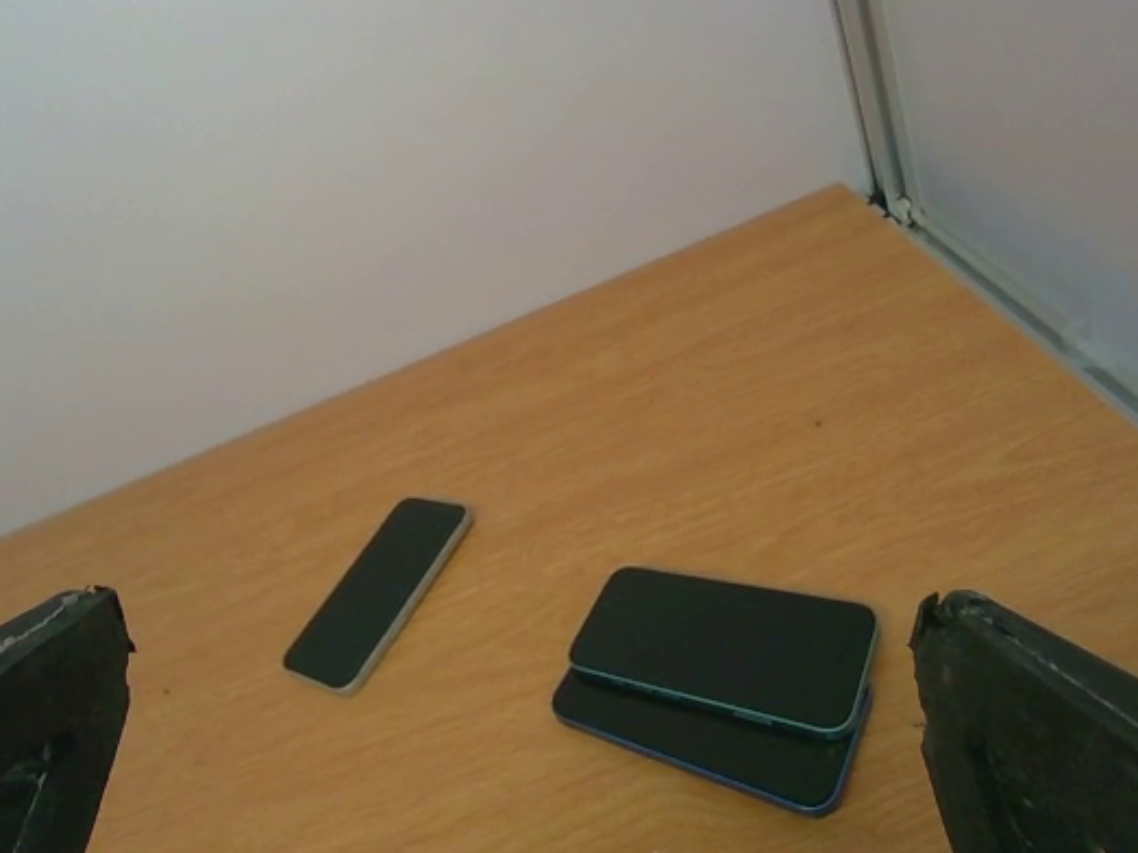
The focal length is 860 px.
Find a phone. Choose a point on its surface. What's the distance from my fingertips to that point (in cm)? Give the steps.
Where the fingertips would meet: pixel (517, 636), depth ≈ 9.5 cm
Phone: pixel (390, 577), depth ≈ 56.8 cm
Ahead = object depth - fingertip depth = 56.8 - 9.5 = 47.3 cm
Right of the fingertips ≈ -8.1 cm
Down from the fingertips ≈ 12.9 cm
Distance = √(ahead² + right² + down²) = √(47.3² + (-8.1)² + 12.9²) = 49.7 cm
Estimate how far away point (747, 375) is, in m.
0.600
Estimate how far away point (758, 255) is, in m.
0.717
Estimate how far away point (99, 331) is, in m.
0.768
